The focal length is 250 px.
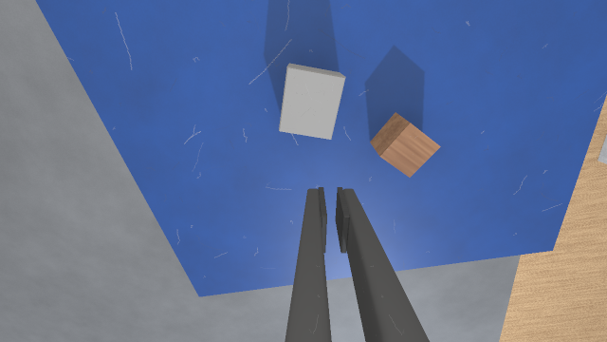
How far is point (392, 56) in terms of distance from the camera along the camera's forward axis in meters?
0.177

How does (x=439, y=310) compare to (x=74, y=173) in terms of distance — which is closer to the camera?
(x=74, y=173)

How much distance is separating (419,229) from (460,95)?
0.127m

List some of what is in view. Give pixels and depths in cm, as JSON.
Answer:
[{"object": "block", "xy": [310, 101], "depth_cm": 16.0}, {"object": "cube", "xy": [403, 145], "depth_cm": 17.5}]

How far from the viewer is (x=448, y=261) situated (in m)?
0.265

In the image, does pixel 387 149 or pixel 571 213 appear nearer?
pixel 387 149

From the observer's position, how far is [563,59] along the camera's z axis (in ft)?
0.584

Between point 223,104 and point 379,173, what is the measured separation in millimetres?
140

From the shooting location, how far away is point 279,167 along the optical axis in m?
0.215

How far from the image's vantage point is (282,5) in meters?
0.163

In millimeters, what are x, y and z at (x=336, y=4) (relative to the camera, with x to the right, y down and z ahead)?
(21, -108, 163)

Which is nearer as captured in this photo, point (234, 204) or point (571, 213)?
point (234, 204)

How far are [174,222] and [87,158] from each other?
3.48 inches

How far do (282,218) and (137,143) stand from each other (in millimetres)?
138

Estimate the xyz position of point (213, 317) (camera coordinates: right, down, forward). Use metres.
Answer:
(-0.110, 0.179, 0.307)

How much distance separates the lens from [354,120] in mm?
197

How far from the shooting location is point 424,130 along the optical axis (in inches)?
7.91

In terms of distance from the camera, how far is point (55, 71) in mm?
181
